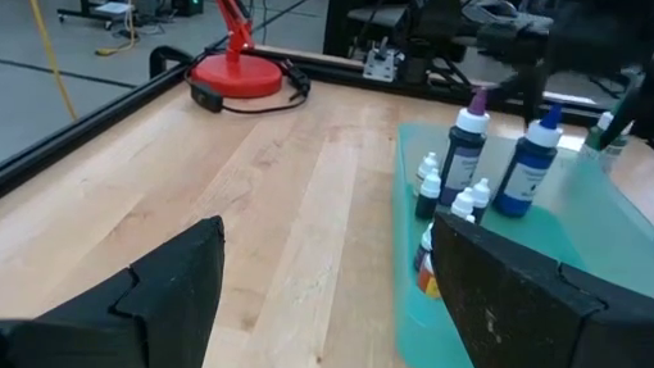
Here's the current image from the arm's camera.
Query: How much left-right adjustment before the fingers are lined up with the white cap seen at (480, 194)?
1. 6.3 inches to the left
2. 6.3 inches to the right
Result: 2. 6.3 inches to the right
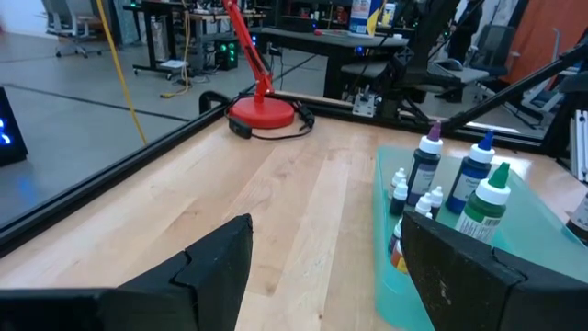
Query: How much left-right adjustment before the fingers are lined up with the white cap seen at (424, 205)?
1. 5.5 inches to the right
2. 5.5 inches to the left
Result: 1. 5.5 inches to the right
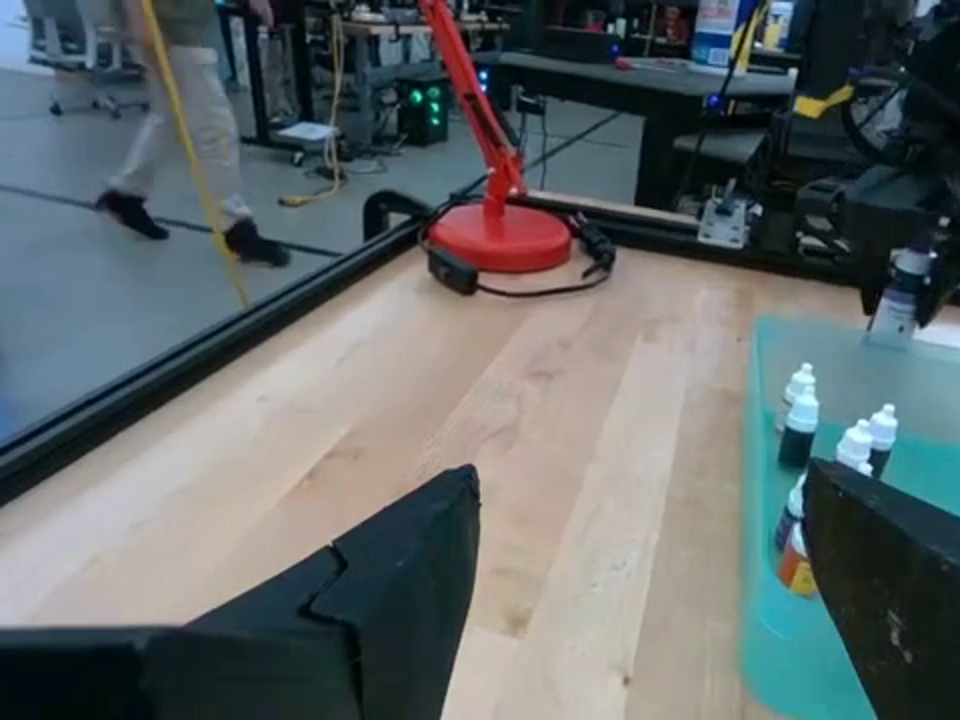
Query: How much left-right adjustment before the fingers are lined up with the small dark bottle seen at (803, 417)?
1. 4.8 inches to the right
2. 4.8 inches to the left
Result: 1. 4.8 inches to the right
